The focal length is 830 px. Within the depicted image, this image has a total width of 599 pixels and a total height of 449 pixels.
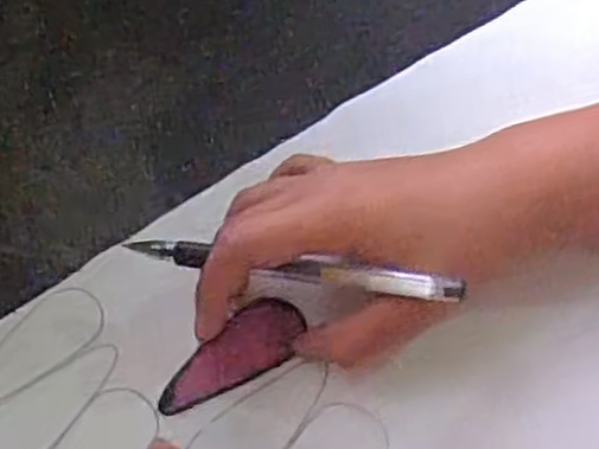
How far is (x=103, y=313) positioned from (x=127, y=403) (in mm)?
44

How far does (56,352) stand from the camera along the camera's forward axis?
35.4 centimetres

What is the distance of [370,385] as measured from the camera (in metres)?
0.338

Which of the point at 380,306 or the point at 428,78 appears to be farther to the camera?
the point at 428,78

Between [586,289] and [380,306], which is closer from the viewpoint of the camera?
[380,306]

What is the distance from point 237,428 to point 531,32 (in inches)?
10.39

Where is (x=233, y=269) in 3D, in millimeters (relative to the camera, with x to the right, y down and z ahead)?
(-25, 17, 311)

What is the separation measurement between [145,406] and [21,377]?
0.057 metres

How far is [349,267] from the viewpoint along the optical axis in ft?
1.023

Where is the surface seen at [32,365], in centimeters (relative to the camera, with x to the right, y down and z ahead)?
(-11.5, 6.1, 35.1)

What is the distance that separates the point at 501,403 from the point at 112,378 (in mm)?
161

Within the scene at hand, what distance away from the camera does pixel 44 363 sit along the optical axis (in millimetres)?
352

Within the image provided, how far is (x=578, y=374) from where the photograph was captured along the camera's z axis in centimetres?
34.1

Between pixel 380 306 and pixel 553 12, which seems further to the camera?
pixel 553 12

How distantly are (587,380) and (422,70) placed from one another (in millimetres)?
179

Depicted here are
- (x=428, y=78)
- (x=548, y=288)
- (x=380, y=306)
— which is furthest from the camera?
(x=428, y=78)

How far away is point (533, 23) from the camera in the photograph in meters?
0.451

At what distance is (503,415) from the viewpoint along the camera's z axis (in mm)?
333

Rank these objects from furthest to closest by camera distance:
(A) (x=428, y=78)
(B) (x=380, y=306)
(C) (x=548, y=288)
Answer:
(A) (x=428, y=78) → (C) (x=548, y=288) → (B) (x=380, y=306)

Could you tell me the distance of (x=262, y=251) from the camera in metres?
0.310

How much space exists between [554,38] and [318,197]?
8.12 inches

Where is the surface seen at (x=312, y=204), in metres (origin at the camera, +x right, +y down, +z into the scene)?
(0.005, -0.007, 0.316)

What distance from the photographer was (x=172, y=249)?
1.095 feet
